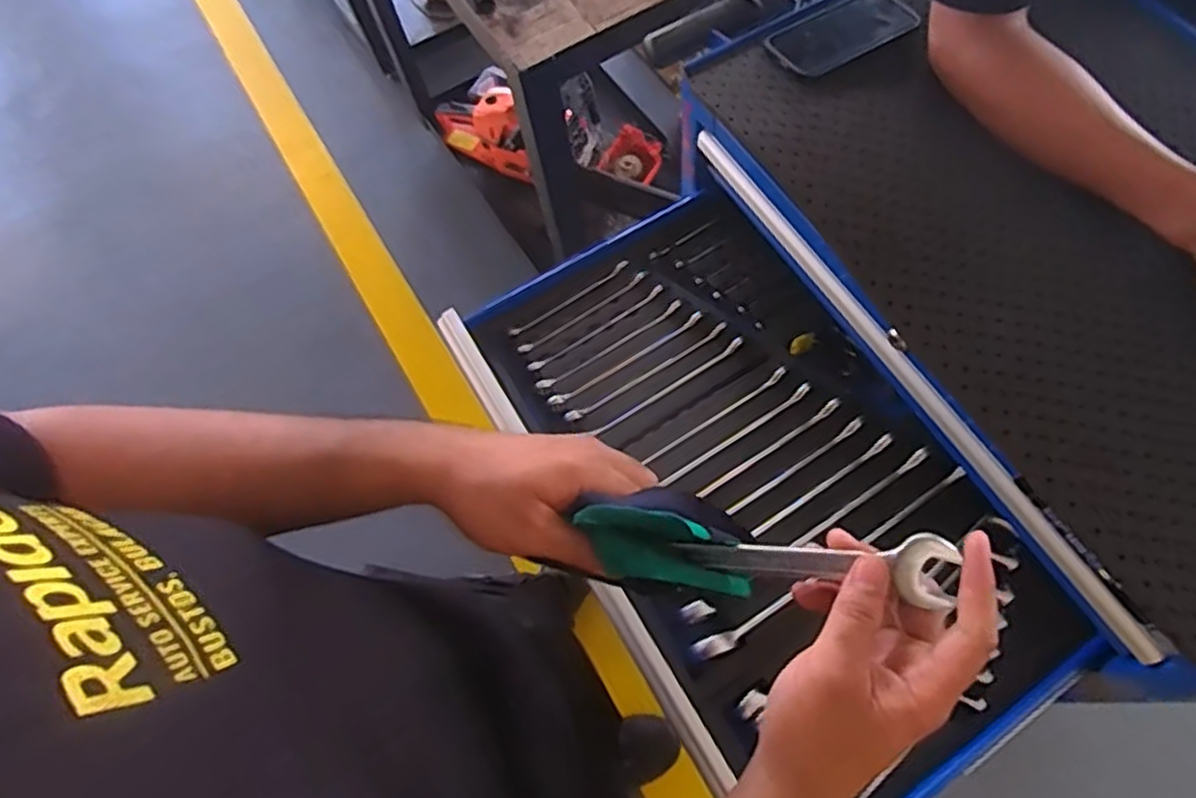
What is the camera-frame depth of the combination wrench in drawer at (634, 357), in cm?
76.5
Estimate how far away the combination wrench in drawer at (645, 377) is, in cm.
76.0
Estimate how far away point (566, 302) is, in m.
0.79
